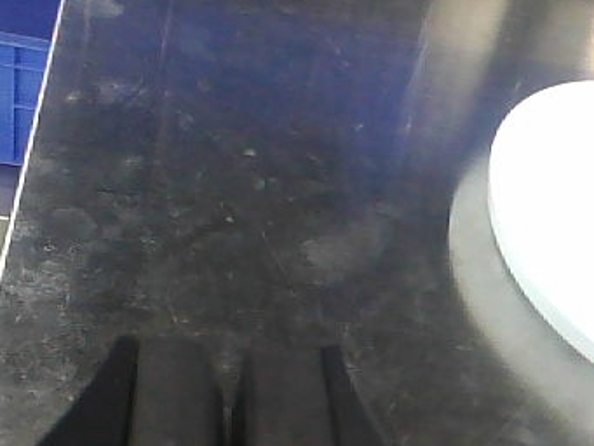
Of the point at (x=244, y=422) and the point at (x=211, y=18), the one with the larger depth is the point at (x=211, y=18).
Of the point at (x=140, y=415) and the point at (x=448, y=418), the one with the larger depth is the point at (x=448, y=418).
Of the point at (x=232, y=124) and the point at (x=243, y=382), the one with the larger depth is the point at (x=232, y=124).
